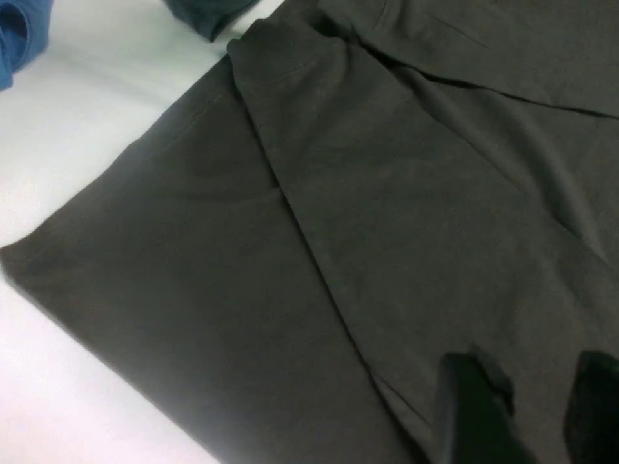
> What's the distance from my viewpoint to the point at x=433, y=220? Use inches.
About 16.9 in.
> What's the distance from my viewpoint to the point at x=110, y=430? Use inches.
About 14.8 in.
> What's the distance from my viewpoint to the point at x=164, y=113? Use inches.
About 19.3 in.
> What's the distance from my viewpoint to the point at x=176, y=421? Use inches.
About 14.8 in.
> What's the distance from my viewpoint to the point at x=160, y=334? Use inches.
About 15.7 in.
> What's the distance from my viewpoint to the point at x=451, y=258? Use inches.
About 16.3 in.
